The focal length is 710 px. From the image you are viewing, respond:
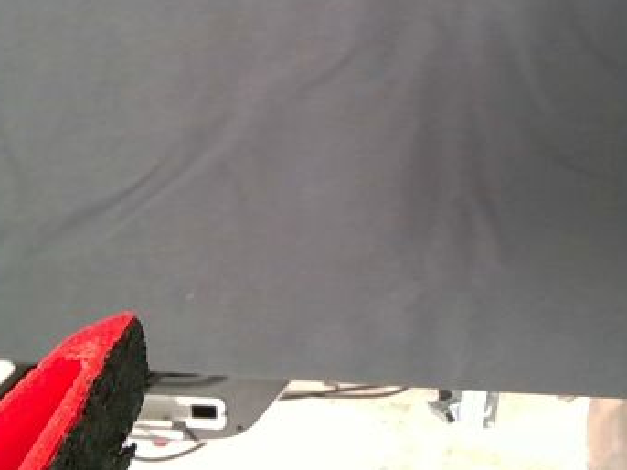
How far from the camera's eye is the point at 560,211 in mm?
242

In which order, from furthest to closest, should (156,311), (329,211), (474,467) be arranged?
(474,467), (156,311), (329,211)

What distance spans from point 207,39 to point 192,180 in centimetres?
5.1

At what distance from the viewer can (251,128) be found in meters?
0.236

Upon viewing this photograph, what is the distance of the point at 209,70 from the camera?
0.743ft

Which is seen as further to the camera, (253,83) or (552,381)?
(552,381)

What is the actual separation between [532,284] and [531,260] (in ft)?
0.034

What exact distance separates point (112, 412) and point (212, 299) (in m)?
0.187

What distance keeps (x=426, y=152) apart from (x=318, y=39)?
0.053 metres

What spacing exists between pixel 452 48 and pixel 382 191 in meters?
0.055

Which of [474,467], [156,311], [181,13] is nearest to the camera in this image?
[181,13]

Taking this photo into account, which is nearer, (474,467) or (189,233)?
(189,233)

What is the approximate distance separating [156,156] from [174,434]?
1009mm

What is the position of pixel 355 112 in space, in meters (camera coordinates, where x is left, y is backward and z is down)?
(-0.014, -0.230, -0.040)

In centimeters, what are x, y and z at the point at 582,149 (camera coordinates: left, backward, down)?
(-9.0, -23.0, -2.9)

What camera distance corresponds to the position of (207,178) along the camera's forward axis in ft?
0.810

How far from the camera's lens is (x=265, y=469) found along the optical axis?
1747 millimetres

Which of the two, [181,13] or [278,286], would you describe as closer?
[181,13]

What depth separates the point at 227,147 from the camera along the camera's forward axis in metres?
0.240

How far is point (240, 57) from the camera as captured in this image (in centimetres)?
22.3

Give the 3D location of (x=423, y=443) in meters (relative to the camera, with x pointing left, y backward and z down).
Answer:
(-0.258, -1.681, 0.484)

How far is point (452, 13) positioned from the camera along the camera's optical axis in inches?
8.30

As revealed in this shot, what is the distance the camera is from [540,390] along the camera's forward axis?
11.18 inches
